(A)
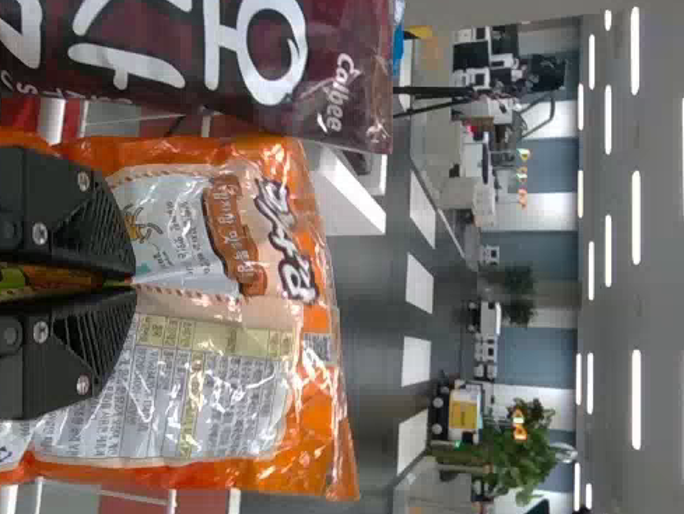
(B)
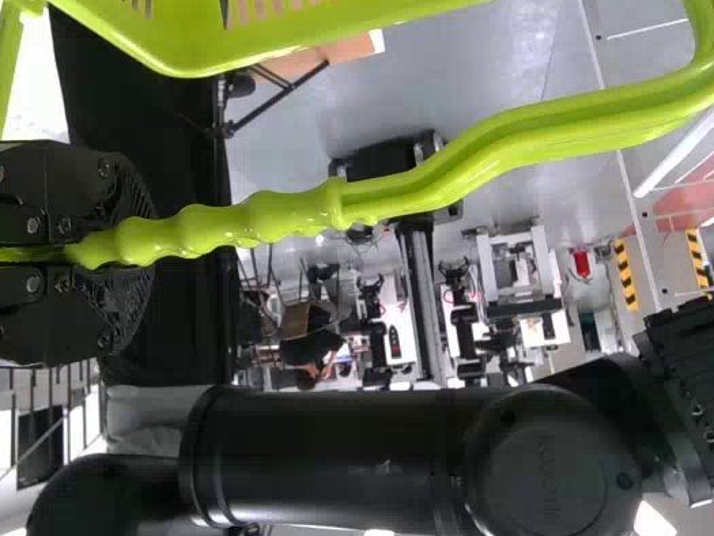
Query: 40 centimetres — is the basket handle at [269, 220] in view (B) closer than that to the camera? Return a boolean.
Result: true
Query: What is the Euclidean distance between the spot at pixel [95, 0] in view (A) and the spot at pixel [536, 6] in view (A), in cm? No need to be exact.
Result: 219 centimetres
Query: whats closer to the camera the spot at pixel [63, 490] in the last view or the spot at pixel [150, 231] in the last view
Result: the spot at pixel [150, 231] in the last view
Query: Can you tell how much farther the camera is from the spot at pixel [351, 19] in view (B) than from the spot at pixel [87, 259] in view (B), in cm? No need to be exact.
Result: 16 centimetres
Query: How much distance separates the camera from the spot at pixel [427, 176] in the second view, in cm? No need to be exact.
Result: 14 centimetres
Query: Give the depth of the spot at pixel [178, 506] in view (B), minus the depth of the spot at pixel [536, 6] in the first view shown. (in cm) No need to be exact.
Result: -176 centimetres
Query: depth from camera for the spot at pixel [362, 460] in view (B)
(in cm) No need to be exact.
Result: 27 centimetres
